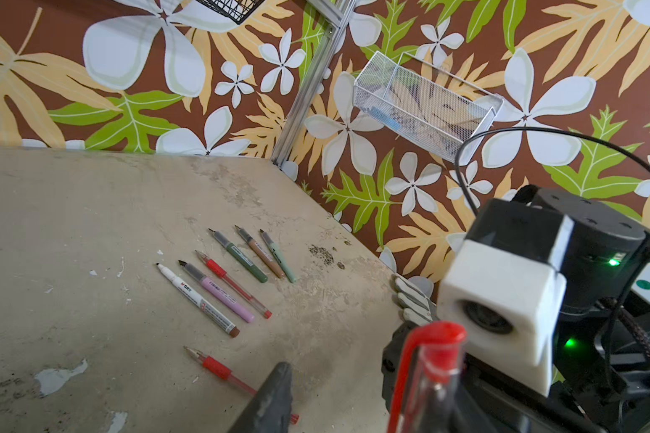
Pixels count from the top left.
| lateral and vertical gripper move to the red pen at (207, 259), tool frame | left by 21.3 centimetres and down by 13.6 centimetres |
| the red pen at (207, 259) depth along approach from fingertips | 26.4 centimetres |
